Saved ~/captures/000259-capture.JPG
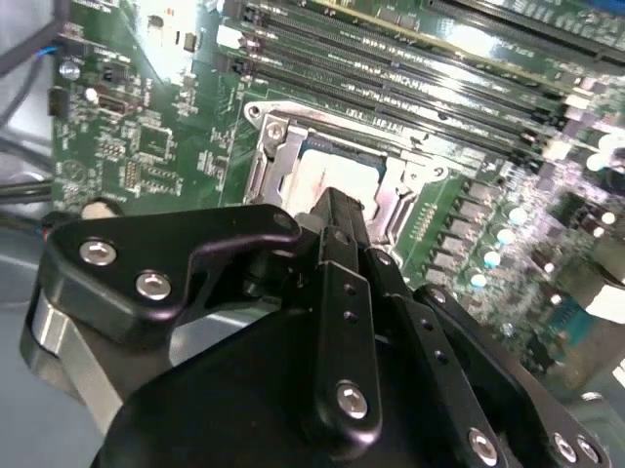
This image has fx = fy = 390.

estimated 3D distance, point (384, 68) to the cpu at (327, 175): 2.1 inches.
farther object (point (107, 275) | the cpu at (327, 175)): The cpu at (327, 175).
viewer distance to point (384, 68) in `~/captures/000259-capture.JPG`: 6.8 inches.
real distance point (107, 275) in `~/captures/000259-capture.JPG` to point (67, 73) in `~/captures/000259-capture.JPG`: 6.3 inches.
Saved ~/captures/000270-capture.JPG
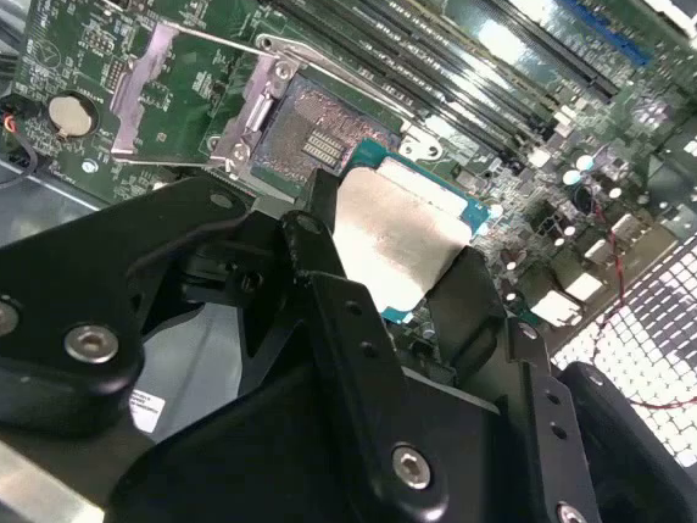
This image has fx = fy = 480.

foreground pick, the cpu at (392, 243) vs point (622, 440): Point (622, 440).
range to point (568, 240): 10.6 inches.
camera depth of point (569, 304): 10.2 inches.
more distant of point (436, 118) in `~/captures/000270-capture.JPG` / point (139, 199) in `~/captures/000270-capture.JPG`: Point (436, 118) in `~/captures/000270-capture.JPG`.
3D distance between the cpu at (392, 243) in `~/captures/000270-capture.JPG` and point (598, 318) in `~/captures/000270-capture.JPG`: 6.4 inches.
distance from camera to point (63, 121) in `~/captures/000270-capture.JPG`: 9.3 inches.
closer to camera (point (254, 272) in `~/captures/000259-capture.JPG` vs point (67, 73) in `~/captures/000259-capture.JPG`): Point (254, 272) in `~/captures/000259-capture.JPG`.
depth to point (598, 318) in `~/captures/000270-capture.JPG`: 9.9 inches.
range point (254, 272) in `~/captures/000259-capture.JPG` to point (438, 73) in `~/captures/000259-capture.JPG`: 5.1 inches.
